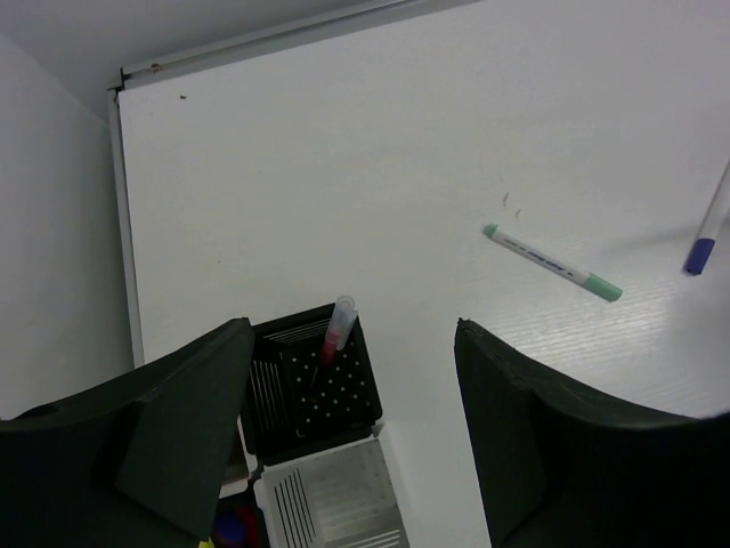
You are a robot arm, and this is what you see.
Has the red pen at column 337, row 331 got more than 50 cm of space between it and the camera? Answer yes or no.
No.
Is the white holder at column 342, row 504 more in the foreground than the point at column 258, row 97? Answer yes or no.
Yes.
